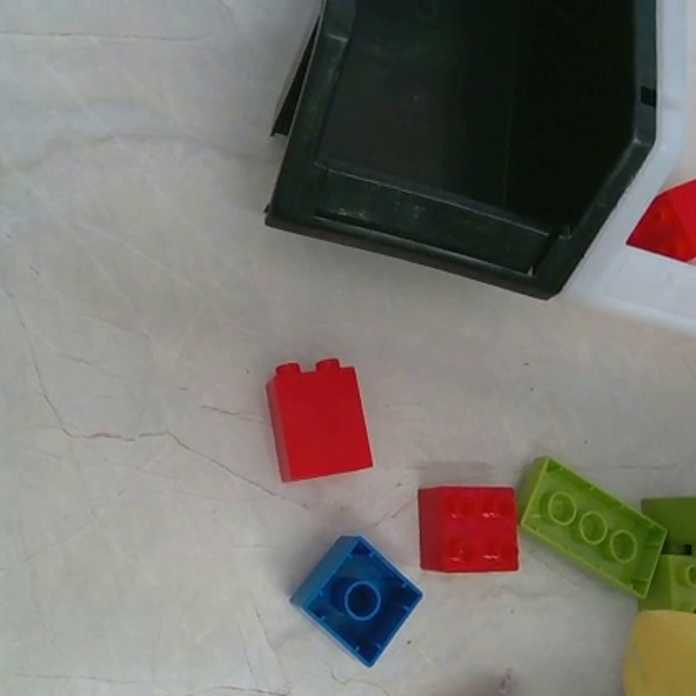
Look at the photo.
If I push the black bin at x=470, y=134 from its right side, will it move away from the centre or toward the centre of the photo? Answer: toward the centre
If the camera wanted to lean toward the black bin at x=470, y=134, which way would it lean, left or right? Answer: right
